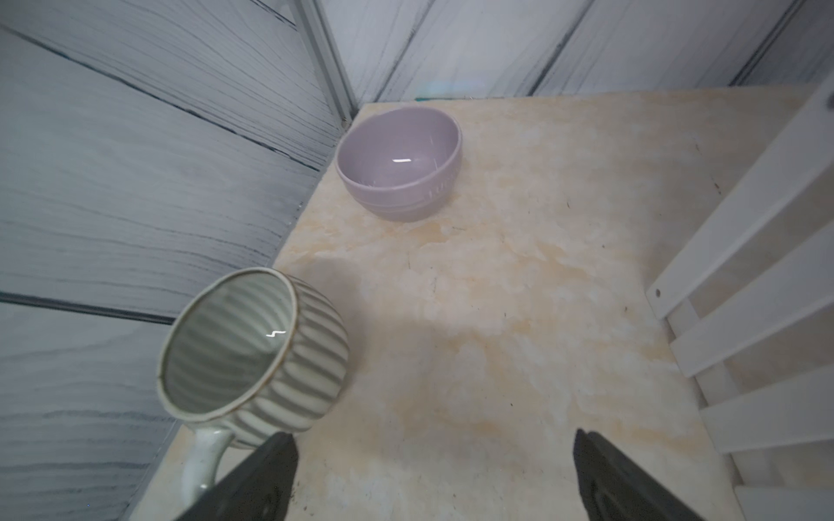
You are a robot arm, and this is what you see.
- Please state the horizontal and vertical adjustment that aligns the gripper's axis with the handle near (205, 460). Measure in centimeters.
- Left by 10.3 centimeters; down by 4.7 centimeters
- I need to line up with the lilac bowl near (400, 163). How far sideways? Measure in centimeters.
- Left by 2.6 centimeters
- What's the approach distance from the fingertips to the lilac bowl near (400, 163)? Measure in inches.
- 10.5 inches
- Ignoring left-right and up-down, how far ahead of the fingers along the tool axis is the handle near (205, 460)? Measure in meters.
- 0.022 meters
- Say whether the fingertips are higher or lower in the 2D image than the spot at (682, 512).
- Higher
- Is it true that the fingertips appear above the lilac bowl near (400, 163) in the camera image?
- No
